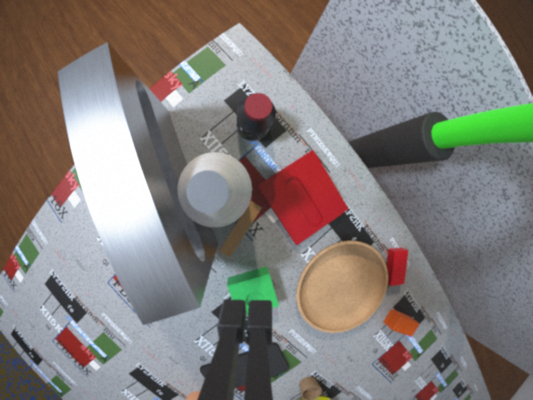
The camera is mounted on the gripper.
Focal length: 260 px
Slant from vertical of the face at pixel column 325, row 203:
90°
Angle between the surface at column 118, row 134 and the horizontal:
0°
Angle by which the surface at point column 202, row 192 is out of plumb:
90°
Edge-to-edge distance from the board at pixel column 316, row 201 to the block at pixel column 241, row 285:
54 millimetres
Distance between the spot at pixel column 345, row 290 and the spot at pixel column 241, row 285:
173 millimetres
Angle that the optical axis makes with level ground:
83°
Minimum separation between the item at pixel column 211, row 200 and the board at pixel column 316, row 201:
15 millimetres
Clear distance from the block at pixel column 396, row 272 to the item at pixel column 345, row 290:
7 millimetres
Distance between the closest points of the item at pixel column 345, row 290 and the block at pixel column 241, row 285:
28 millimetres
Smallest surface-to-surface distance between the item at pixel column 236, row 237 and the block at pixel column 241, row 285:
30 millimetres
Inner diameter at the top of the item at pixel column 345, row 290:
148 millimetres
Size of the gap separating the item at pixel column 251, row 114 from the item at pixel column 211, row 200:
42 millimetres
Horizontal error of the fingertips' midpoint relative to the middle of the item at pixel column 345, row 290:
190 millimetres
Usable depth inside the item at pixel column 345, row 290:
18 millimetres
